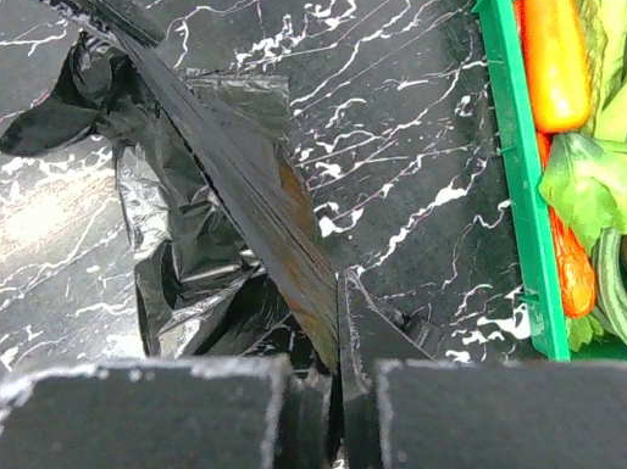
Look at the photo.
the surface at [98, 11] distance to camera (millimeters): 133
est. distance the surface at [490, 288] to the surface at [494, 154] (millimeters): 116
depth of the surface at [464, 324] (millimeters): 397
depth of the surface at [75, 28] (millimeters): 383
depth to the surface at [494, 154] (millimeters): 402
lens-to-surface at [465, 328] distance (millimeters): 397
